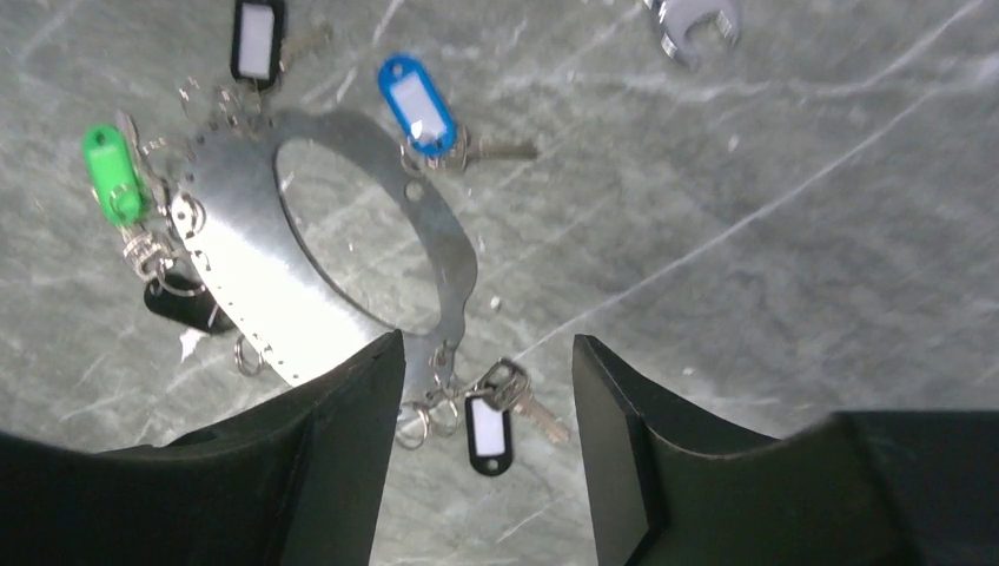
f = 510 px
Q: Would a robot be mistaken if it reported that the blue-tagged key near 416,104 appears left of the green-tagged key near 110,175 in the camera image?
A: yes
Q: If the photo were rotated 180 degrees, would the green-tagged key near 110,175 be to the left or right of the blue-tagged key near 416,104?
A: right
